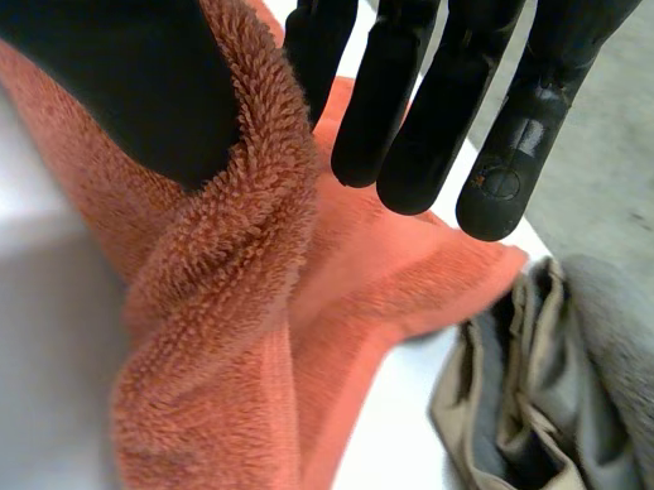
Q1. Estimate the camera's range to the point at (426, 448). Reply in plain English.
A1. 24.8 cm or so.

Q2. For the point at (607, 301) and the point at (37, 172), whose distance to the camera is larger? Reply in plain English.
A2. The point at (607, 301) lies farther out.

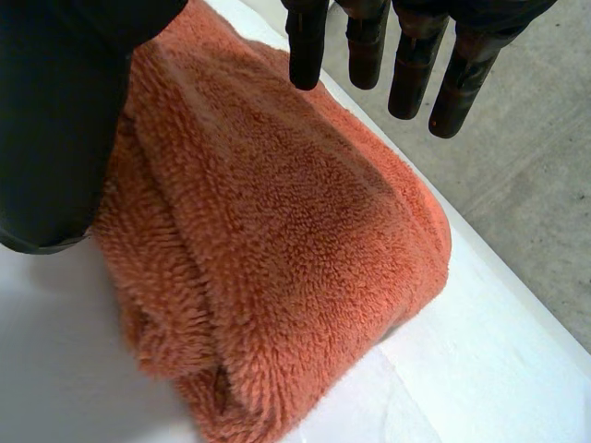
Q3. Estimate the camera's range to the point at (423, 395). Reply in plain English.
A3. 17.7 cm or so.

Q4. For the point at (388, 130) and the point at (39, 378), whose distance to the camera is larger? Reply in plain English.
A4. The point at (388, 130) lies farther out.

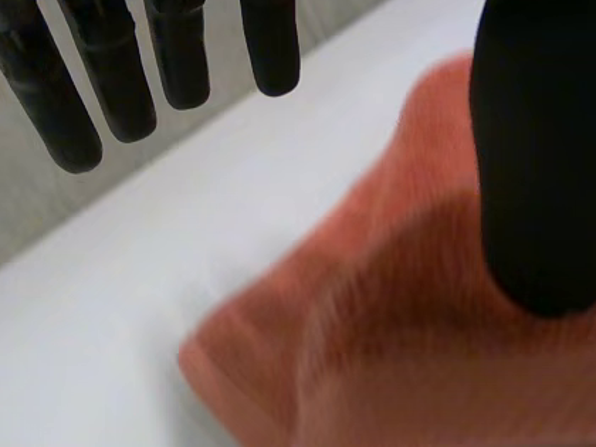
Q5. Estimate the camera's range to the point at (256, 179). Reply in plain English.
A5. 37.8 cm or so.

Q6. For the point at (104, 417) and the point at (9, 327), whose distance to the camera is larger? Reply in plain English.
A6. The point at (9, 327) lies farther out.

